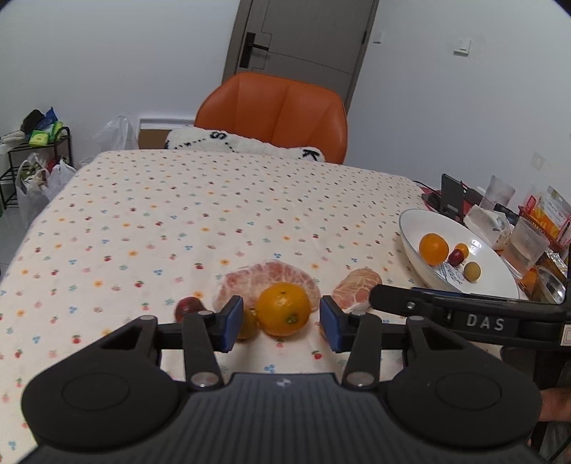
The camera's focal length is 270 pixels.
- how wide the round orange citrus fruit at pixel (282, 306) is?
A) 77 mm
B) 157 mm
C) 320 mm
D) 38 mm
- D)
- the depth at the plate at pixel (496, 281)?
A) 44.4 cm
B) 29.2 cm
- B)
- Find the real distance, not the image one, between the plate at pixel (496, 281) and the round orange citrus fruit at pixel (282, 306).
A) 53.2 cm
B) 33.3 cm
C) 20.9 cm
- B)
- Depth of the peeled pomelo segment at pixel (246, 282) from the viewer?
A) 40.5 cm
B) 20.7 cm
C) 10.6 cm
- B)
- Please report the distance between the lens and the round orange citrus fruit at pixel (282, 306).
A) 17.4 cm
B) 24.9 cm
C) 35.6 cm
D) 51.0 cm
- A)
